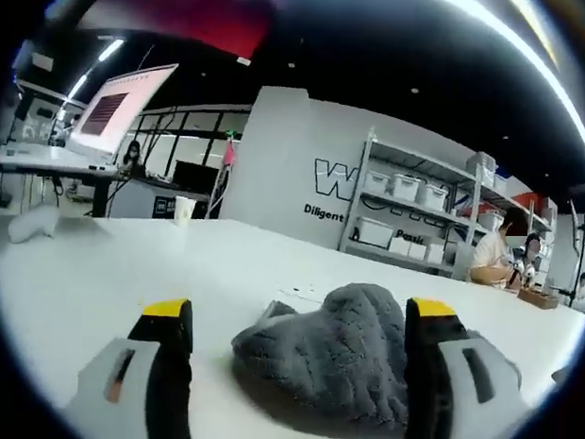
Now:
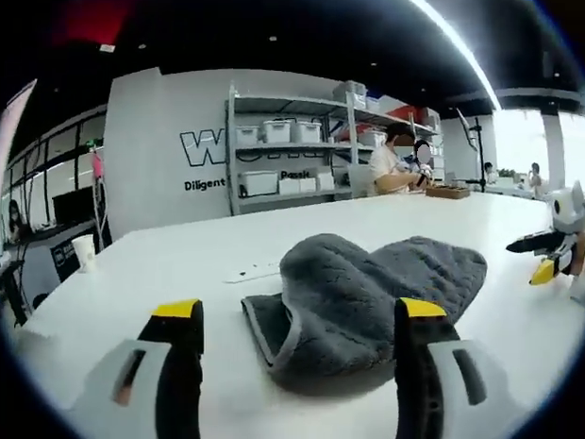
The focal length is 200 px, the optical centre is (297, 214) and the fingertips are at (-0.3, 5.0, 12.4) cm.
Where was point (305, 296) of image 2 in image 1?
[315, 324]
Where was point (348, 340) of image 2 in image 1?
[306, 369]
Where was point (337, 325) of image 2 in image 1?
[311, 351]
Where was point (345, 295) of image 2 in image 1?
[345, 338]
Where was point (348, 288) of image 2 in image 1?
[351, 334]
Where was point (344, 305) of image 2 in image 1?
[335, 345]
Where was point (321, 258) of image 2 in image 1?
[355, 301]
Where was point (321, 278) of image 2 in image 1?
[342, 317]
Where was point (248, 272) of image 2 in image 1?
[302, 291]
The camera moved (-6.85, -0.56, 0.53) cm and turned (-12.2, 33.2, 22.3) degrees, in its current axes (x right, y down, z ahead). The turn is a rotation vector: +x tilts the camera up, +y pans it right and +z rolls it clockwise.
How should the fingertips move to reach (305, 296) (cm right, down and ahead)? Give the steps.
Match in image 1: (315, 324)
Lens distortion: too large to triangulate
Estimated depth ≈ 18.9 cm
Right of the camera ≈ 0.8 cm
Down from the camera ≈ 8.3 cm
Offset = (right, down, depth) − fingertips = (0.8, 8.3, 18.9) − (-0.3, 5.0, 12.4) = (1.1, 3.3, 6.5) cm
Between the fingers? no
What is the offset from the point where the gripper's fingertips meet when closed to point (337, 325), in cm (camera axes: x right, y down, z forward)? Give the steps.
Match in image 1: (311, 351)
Lens distortion: too large to triangulate
Estimated depth ≈ 15.3 cm
Right of the camera ≈ 3.5 cm
Down from the camera ≈ 9.7 cm
Offset = (right, down, depth) − fingertips = (3.5, 9.7, 15.3) − (-0.3, 5.0, 12.4) = (3.8, 4.7, 2.9) cm
Between the fingers? no
